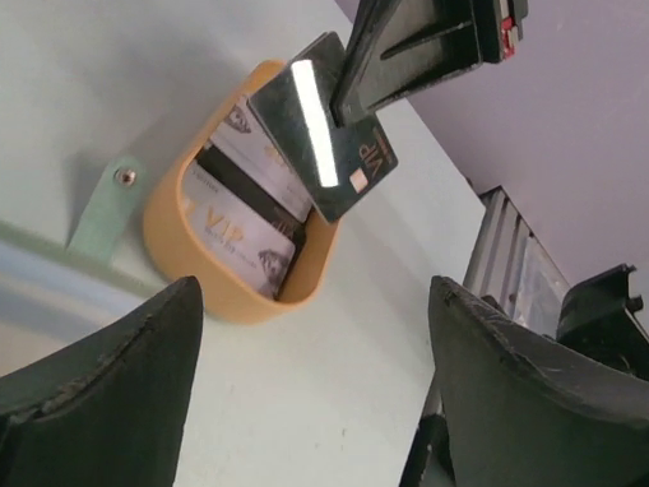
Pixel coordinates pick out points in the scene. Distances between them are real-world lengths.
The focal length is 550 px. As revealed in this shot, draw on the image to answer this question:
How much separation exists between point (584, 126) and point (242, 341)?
0.503 meters

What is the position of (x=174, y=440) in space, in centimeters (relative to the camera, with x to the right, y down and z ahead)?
(-3.2, 4.2, 11.8)

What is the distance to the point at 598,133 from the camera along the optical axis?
2.047 feet

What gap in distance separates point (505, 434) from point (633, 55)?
0.606m

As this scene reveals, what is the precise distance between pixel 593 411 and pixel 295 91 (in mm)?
216

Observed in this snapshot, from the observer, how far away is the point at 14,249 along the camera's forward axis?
228mm

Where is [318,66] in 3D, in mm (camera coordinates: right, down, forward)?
(-3, -84, 256)

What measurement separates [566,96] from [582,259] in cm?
22.5

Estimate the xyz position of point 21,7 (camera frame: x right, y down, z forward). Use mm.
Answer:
(-167, -130, 293)

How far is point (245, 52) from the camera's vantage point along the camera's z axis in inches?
16.76

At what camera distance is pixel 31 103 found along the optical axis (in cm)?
27.6

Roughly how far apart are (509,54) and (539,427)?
0.239 metres

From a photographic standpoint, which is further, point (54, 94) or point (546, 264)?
point (546, 264)

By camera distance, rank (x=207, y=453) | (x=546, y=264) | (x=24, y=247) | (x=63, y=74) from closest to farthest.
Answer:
(x=24, y=247), (x=207, y=453), (x=63, y=74), (x=546, y=264)

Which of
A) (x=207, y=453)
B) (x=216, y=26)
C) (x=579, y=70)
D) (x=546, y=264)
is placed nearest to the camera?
(x=207, y=453)

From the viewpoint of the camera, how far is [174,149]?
0.333m

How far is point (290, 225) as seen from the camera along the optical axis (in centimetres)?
35.8

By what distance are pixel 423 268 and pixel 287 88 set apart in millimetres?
278

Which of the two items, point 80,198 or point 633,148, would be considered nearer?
point 80,198

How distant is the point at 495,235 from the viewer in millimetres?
626

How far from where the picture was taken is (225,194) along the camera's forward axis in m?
0.327

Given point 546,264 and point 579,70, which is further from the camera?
point 546,264

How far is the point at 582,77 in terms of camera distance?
1.959ft
